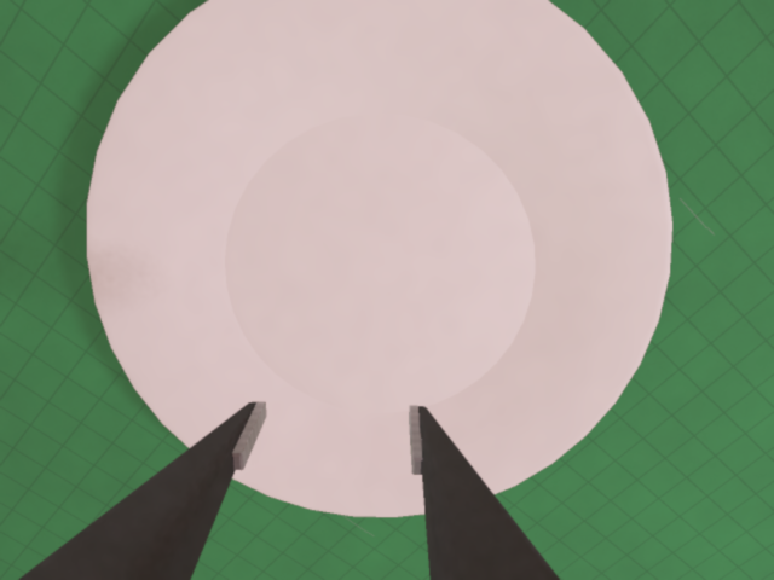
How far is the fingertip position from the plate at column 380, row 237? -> 110 millimetres
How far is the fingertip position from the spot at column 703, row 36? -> 220 millimetres
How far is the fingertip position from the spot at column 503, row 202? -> 134 millimetres
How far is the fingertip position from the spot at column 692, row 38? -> 216 millimetres
